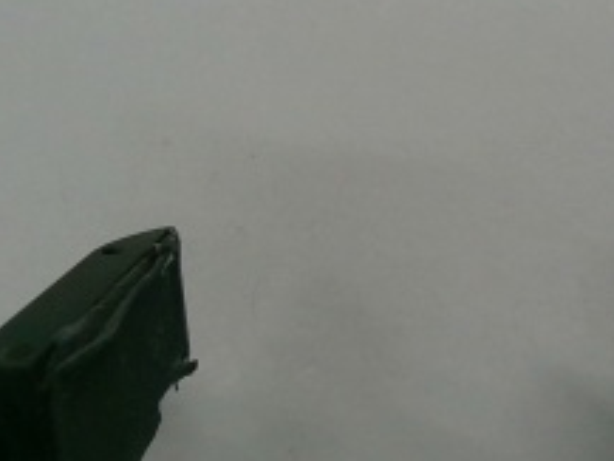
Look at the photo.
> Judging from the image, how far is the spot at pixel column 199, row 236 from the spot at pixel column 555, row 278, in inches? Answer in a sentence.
Taking depth into account, the spot at pixel column 199, row 236 and the spot at pixel column 555, row 278 are 3.3 in apart.
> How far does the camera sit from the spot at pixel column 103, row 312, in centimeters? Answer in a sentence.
Measured from the camera, the spot at pixel column 103, row 312 is 7.6 cm away.
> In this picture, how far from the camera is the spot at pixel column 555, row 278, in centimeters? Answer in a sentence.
From where the picture was taken, the spot at pixel column 555, row 278 is about 13.8 cm away.
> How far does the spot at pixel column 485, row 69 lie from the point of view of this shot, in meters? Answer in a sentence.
The range from the camera to the spot at pixel column 485, row 69 is 0.175 m.
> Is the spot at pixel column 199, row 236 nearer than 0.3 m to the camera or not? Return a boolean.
true
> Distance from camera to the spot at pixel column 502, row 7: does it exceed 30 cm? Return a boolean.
false
